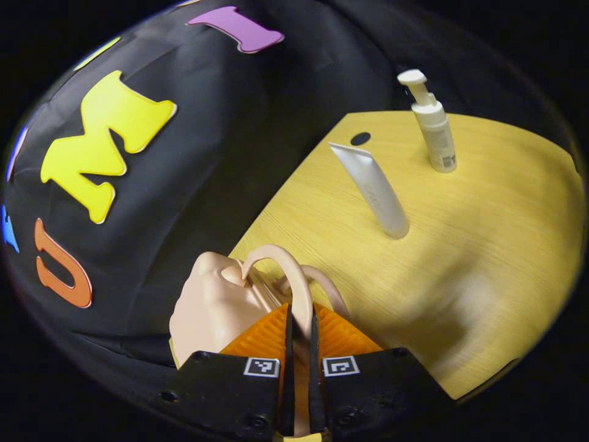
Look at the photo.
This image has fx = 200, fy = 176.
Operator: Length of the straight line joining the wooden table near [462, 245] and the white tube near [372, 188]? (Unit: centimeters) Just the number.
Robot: 14
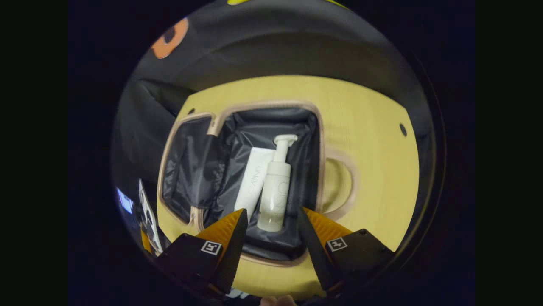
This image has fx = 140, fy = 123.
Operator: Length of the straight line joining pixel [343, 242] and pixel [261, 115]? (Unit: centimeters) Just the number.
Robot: 23
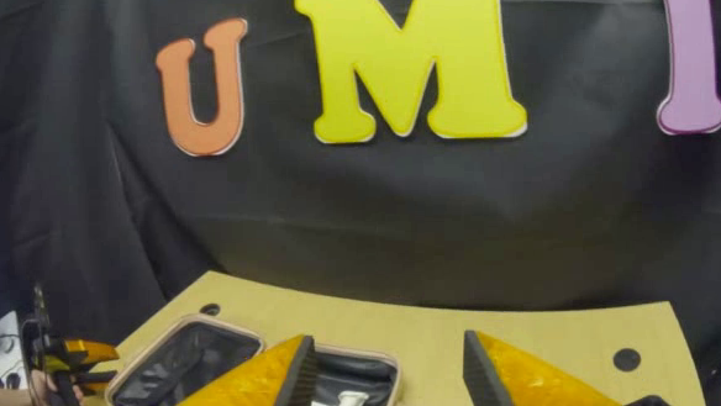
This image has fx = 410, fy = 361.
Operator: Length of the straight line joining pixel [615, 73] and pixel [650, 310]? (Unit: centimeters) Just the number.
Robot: 49
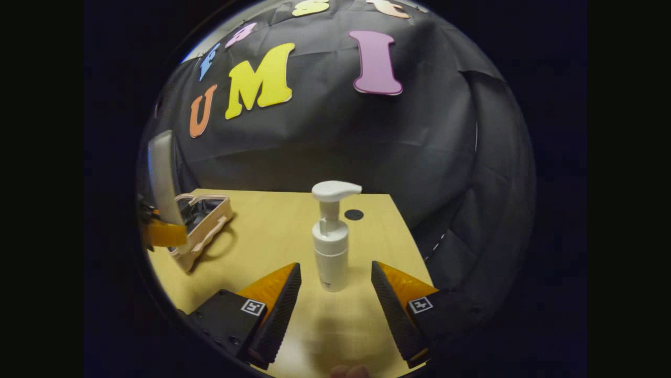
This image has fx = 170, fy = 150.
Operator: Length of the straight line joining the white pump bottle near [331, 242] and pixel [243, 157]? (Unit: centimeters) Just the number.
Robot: 67
